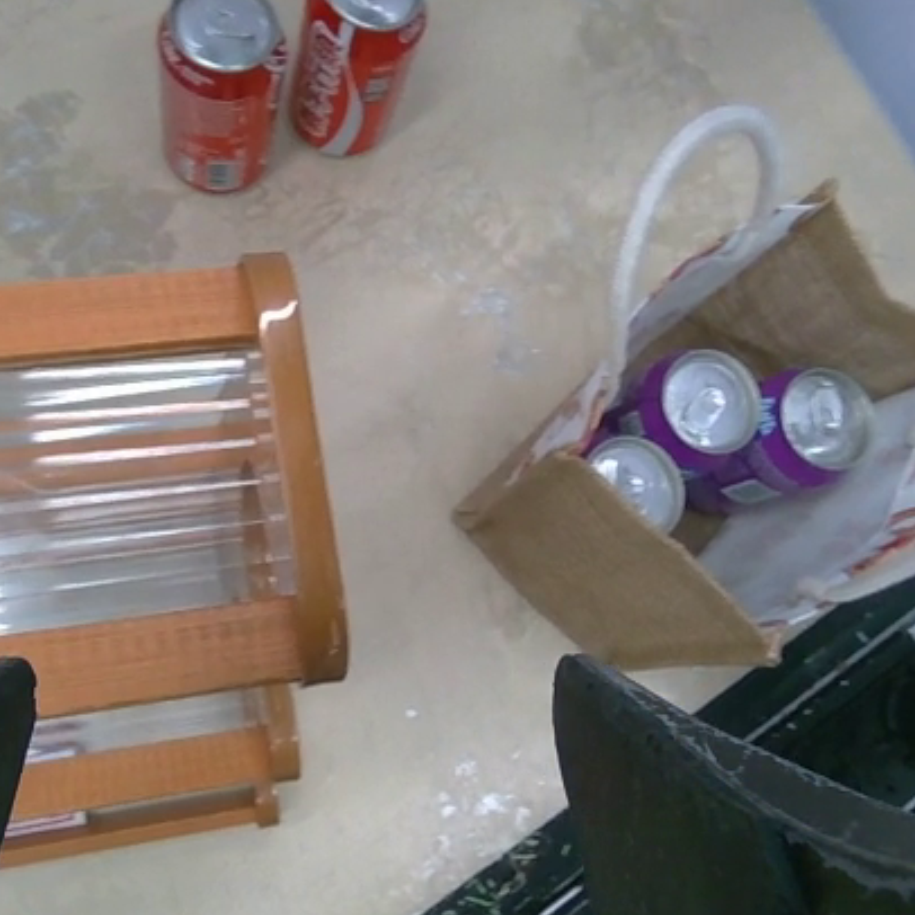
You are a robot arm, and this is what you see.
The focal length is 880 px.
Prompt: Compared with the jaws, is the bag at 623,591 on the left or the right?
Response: That's right.

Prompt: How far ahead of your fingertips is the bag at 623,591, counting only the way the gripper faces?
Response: I'd say 7.5 in.

